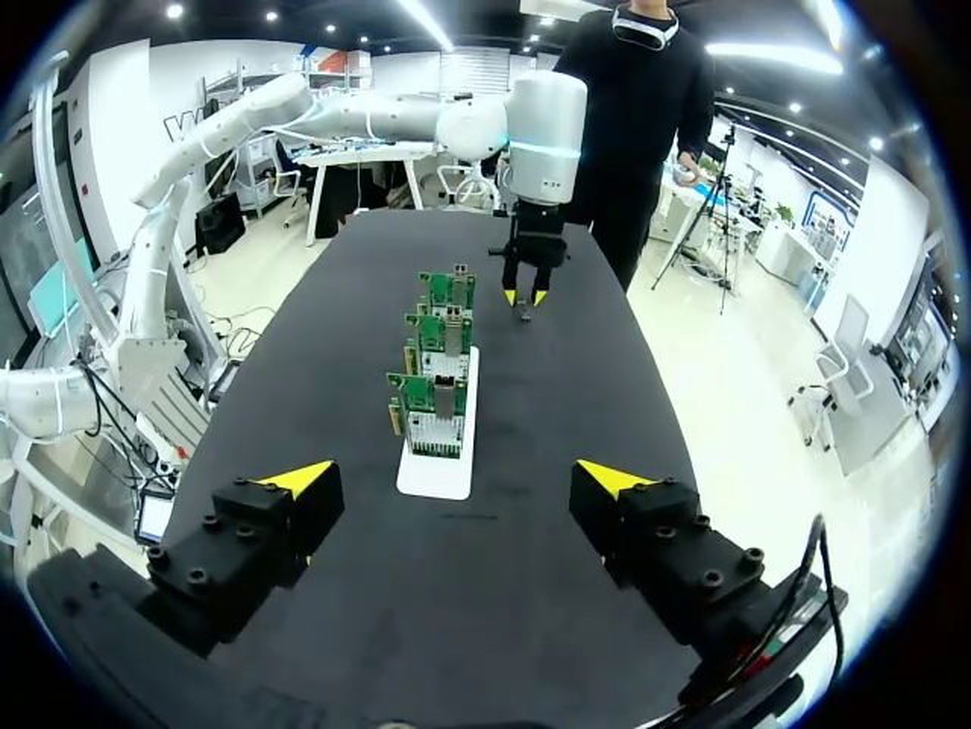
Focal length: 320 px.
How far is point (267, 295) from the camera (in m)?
1.895
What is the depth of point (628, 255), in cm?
103.7
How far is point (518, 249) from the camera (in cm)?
44.5
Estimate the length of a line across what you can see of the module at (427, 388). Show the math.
Physical size ≈ 19.4 cm
Edge pixels: (422, 454), (437, 274)
Apparent size = √((437 - 422)² + (454 - 274)²) = 181 px
